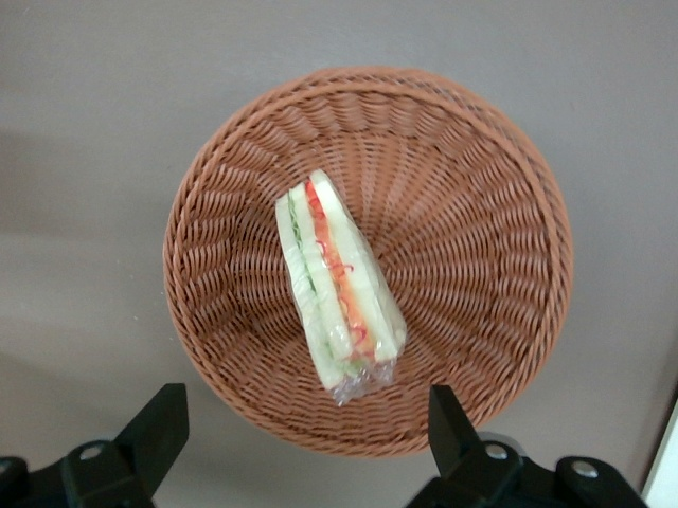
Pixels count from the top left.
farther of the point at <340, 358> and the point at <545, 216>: point at <545, 216>
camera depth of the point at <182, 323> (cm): 31.2
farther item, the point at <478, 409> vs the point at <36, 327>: point at <36, 327>
